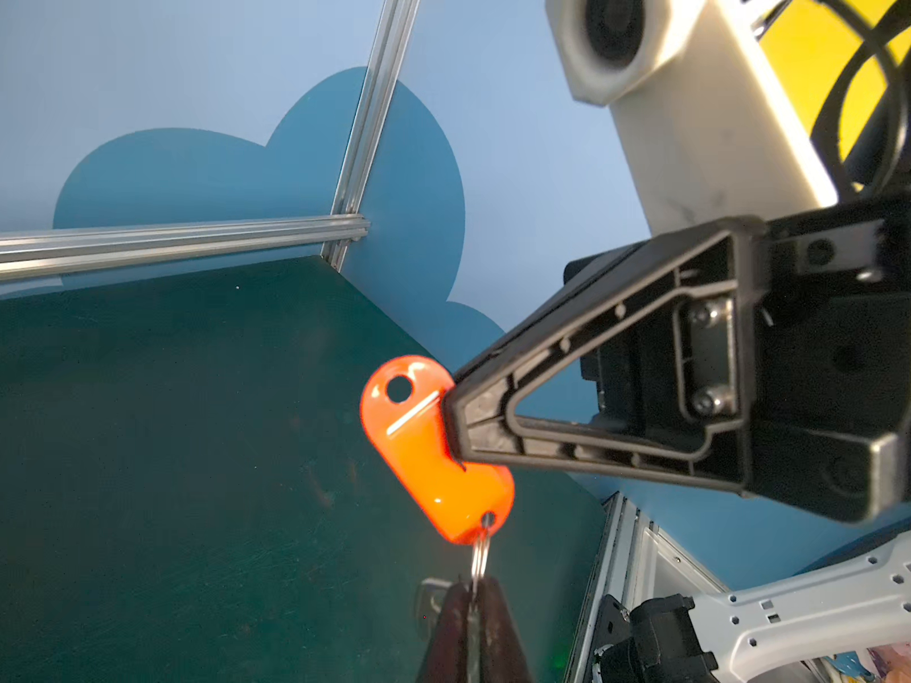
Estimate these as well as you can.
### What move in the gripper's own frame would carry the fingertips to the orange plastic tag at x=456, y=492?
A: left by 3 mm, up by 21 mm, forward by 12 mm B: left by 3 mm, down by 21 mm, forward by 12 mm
A

